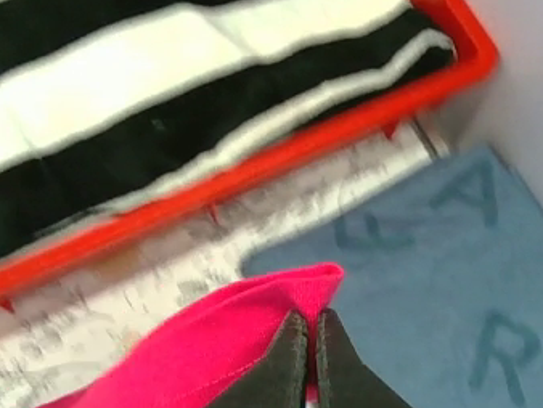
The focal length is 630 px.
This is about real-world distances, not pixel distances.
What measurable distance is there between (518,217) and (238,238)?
0.662 ft

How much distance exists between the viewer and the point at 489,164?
1.523 feet

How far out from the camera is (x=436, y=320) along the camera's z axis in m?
0.41

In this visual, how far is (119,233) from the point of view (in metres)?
0.37

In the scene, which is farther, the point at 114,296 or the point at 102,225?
the point at 114,296

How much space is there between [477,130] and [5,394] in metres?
0.39

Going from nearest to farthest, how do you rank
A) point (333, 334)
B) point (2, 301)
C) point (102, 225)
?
point (333, 334) < point (102, 225) < point (2, 301)

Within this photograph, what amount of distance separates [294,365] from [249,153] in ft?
1.07

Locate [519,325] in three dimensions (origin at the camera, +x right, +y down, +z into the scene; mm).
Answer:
(169, 82, 414)

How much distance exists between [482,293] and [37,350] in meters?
0.30

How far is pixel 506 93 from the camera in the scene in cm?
44.1

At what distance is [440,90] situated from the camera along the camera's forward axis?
16.39 inches

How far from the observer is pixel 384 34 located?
0.47m

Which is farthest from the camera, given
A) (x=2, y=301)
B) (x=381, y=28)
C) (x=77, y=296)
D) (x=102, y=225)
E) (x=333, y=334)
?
(x=381, y=28)

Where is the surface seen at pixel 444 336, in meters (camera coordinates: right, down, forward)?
(0.113, 0.087, 0.403)

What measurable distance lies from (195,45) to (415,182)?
18.5 cm

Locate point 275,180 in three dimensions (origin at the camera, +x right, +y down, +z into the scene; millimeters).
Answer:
(4, -17, 471)

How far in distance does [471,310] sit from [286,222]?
0.473ft

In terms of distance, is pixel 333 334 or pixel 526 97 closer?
pixel 333 334

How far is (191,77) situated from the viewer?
44.3 cm

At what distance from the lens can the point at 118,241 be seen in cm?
37.3

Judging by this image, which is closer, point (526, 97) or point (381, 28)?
point (526, 97)

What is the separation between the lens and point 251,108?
434mm
